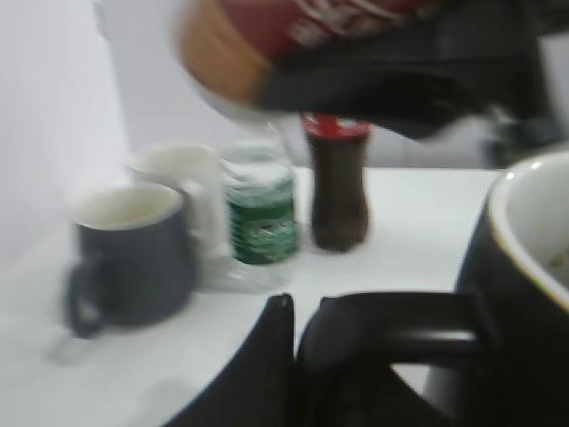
Along the camera's viewing axis, the white cup near (182, 174) is 418 mm out.
Along the camera's viewing axis, the dark red-capped bottle near (338, 189) is 421 mm out.
Along the camera's viewing axis, the dark grey mug near (129, 258) is 337 mm out.
Along the camera's viewing axis, the spot at (38, 87) is 504 mm out.
Along the camera's viewing axis, the spot at (168, 117) is 665 mm out.
Along the camera's viewing axis, the spot at (318, 218) is 440 mm out.
Out of the spot at (412, 412) and the spot at (156, 419), the one further from the camera is the spot at (156, 419).
